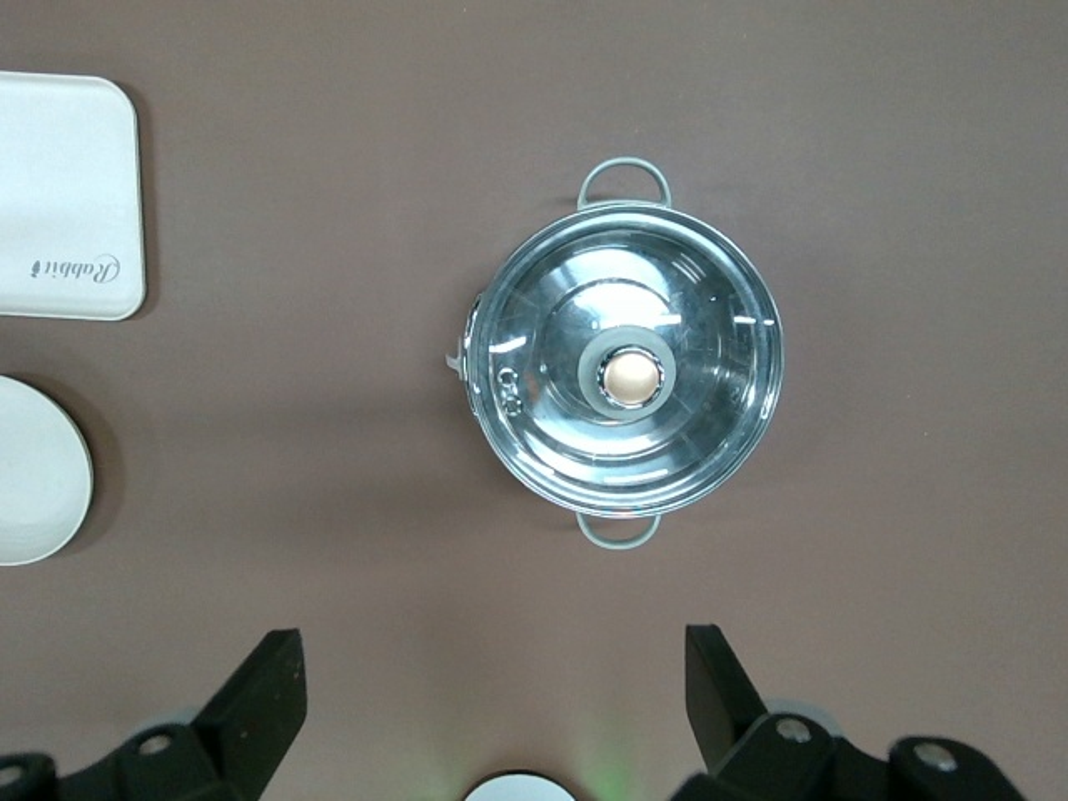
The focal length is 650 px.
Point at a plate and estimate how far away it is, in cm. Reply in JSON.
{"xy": [45, 466], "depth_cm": 65.3}
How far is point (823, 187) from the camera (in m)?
0.59
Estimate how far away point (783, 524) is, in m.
0.65
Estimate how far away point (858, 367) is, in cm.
61.7
